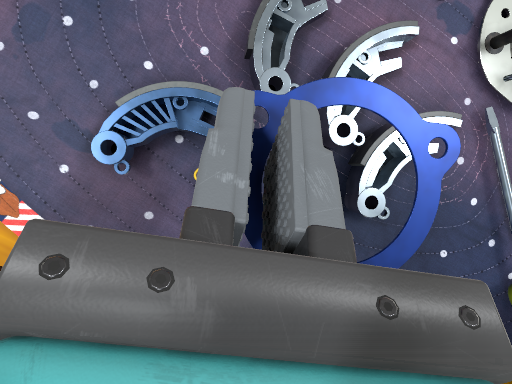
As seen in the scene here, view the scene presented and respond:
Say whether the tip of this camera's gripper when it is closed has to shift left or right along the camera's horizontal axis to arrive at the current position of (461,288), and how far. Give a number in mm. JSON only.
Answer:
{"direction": "right", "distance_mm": 42}

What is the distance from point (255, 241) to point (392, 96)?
0.268 feet

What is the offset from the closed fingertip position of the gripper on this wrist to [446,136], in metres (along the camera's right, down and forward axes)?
(0.079, -0.003, 0.019)

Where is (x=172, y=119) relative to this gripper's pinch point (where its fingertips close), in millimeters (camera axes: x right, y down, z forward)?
(-49, -20, 69)

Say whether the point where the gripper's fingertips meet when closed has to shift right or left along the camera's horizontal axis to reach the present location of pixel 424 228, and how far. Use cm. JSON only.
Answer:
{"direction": "right", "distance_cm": 7.1}

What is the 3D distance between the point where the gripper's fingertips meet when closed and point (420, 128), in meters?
0.070

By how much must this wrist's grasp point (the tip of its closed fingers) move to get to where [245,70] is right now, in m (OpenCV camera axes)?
(-0.008, -0.056, 0.092)

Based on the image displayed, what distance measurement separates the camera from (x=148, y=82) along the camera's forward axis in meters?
0.214

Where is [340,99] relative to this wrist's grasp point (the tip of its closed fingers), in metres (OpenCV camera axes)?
(0.032, -0.016, 0.011)

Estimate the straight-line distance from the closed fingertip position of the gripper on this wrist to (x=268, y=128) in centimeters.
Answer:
1.1

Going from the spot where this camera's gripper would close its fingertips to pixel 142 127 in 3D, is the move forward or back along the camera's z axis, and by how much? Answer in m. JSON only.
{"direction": "forward", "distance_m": 0.067}

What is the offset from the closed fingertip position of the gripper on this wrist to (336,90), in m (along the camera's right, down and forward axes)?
(0.031, -0.020, 0.011)

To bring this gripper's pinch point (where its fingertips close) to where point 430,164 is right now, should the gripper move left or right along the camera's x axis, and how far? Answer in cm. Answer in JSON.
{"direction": "right", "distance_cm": 7.3}

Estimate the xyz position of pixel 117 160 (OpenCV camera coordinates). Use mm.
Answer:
(-77, -17, 194)

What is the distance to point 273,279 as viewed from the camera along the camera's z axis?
0.218ft

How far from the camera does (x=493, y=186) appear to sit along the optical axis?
25.1 centimetres

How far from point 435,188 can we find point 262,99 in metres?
0.083

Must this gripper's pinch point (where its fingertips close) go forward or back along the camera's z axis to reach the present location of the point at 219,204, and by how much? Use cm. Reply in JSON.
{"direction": "back", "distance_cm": 4.8}

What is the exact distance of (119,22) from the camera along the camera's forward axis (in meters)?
0.209
